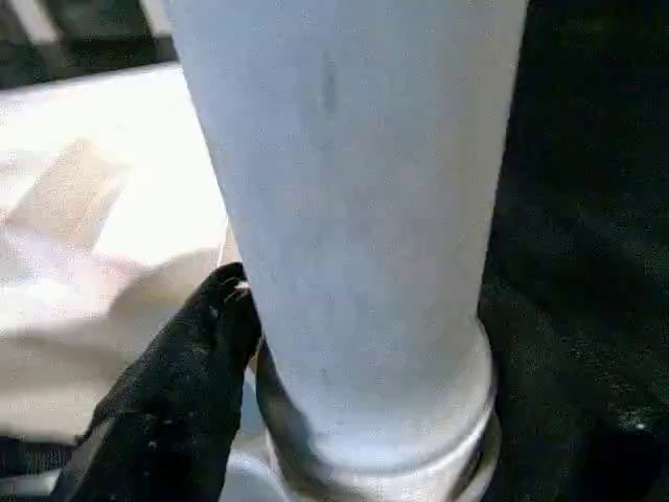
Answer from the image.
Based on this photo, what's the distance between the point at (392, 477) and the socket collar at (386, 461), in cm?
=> Roughly 0.3 cm.
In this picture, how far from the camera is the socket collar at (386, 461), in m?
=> Roughly 0.078 m.
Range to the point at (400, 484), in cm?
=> Roughly 7.8 cm.
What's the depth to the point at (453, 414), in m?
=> Roughly 0.078 m.
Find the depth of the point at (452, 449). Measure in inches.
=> Roughly 3.1 in.
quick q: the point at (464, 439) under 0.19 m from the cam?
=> Yes.
